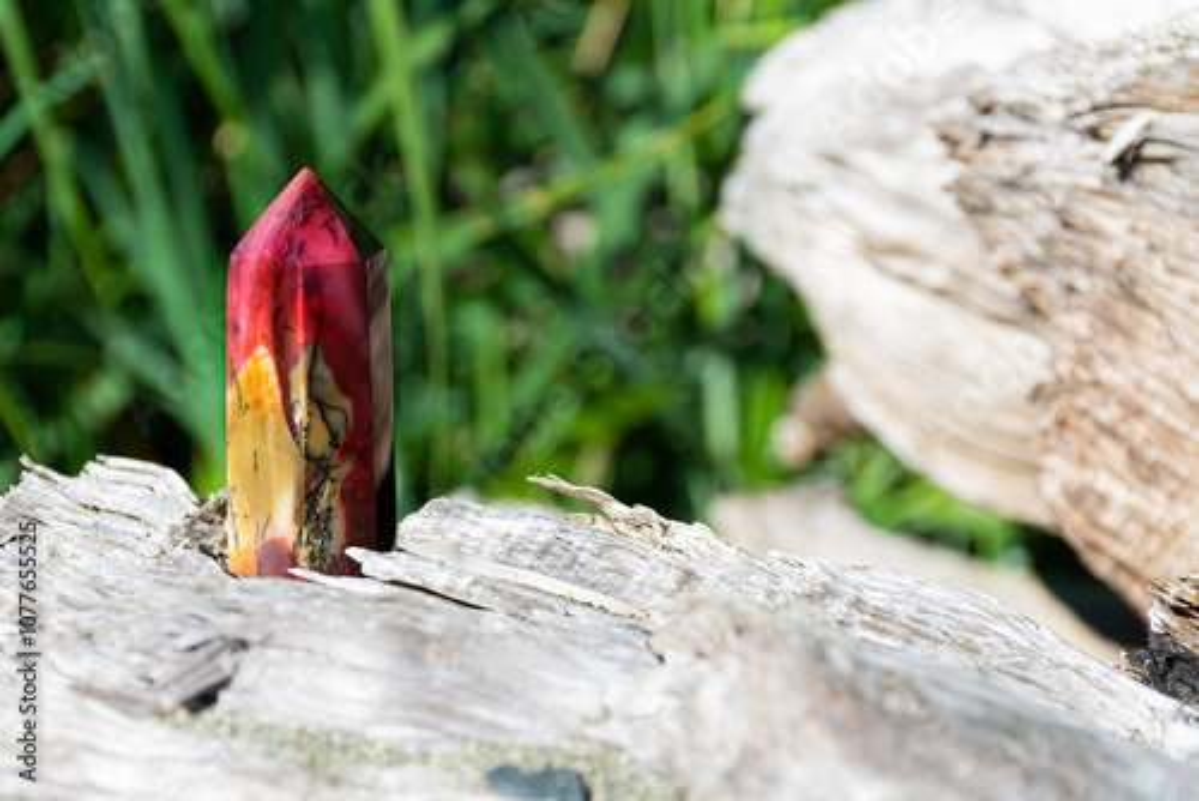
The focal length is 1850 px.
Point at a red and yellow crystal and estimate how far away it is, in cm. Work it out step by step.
Pixel: (308, 387)
Opposite edges: (308, 171), (308, 564)
Size in pixels = 564 - 171 = 393 px
True size ≈ 7.2 cm
Distance from the camera = focal length × true size / size in pixels = 1850 × 7.2 / 393 = 33.9 cm
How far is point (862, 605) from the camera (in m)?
0.350
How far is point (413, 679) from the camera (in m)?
0.302
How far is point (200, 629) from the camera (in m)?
0.312
